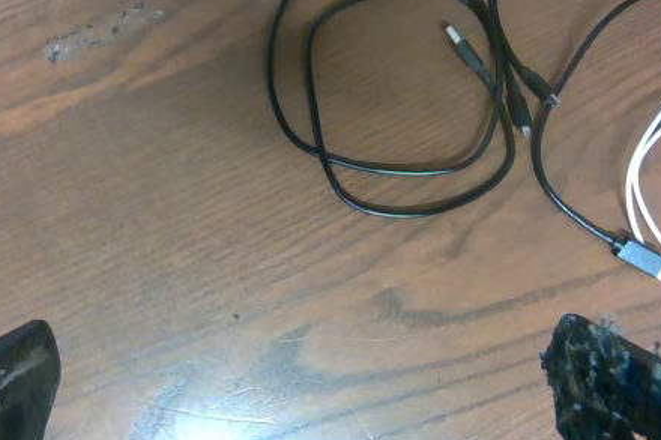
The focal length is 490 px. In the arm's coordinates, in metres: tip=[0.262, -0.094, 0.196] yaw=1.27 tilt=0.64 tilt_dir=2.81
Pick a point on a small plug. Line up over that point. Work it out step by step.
Small plug: pixel (464, 51)
Spot straight below the gripper: (285, 324)
Error right in the image ~ 0.116 m
Error up in the image ~ 0.174 m
Image right, in the arm's axes = (cos(yaw), sin(yaw)) = (cos(1.27), sin(1.27)) = (0.296, 0.955)
Image up, in the arm's axes = (-sin(yaw), cos(yaw)) = (-0.955, 0.296)
Move = error right * image right + error up * image up = 0.116 * (0.296, 0.955) + 0.174 * (-0.955, 0.296) = (-0.132, 0.162) m
Goal = tip + move = (0.262, -0.094) + (-0.132, 0.162) = (0.130, 0.068) m
Length of the move = sqrt((-0.132)**2 + 0.162**2) = 0.209 m
Already lined up (within 0.02 m)? 0.209 >= 0.02, so no
